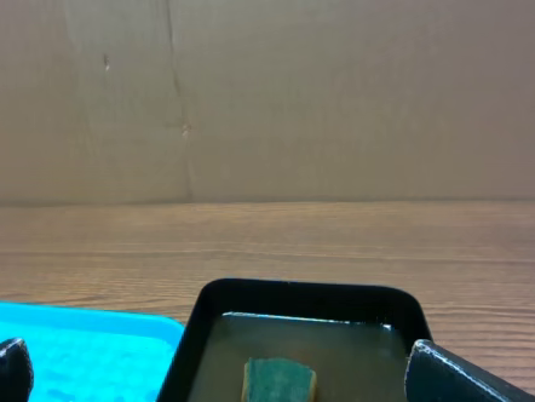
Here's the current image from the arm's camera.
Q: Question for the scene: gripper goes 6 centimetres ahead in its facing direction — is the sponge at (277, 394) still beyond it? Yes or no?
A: yes
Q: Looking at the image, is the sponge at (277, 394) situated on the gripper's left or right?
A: right
